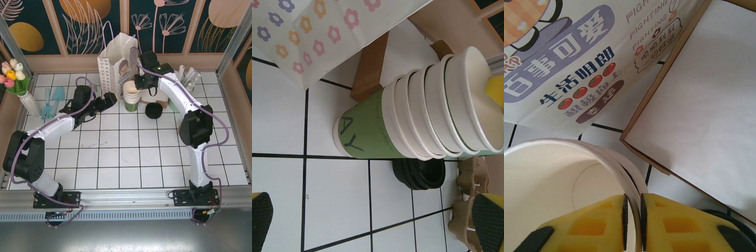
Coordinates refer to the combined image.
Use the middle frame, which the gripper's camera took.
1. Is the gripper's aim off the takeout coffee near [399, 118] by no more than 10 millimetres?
No.
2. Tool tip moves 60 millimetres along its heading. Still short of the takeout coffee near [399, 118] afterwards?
Yes.
